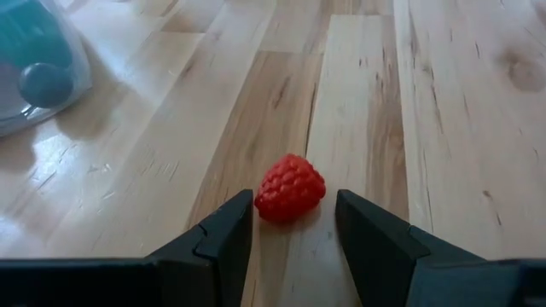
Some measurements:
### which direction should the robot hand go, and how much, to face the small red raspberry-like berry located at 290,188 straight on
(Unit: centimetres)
0.4 left; 0.8 up

